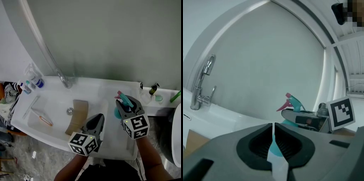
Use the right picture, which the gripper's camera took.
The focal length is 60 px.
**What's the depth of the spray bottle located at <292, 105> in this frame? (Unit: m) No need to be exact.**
Somewhere near 0.19 m.

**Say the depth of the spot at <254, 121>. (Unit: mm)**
Around 346 mm.

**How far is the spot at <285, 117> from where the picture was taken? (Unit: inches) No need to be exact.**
The camera is 7 in from the spot at <285, 117>.

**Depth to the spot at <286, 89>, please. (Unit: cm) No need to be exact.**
Roughly 69 cm from the viewpoint.

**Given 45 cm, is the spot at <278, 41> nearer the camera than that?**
No

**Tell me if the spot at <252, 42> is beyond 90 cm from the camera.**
No

